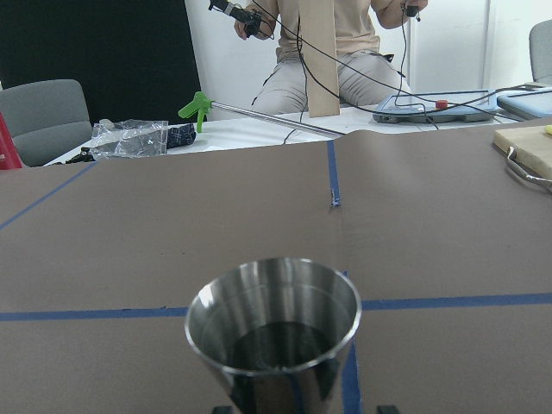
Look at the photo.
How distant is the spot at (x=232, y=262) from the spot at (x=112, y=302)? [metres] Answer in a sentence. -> The spot at (x=232, y=262) lies at a distance from the spot at (x=112, y=302) of about 0.101 metres.
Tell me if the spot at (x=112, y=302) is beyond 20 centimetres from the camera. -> yes
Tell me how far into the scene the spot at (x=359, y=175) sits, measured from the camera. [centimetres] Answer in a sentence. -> Along the camera's viewing axis, the spot at (x=359, y=175) is 49.3 centimetres out.
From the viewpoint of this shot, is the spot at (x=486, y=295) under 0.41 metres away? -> yes
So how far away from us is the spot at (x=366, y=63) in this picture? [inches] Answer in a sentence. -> Looking through the camera, the spot at (x=366, y=63) is about 57.3 inches away.
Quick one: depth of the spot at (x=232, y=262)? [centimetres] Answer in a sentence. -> Seen from the camera, the spot at (x=232, y=262) lies at a depth of 35.1 centimetres.
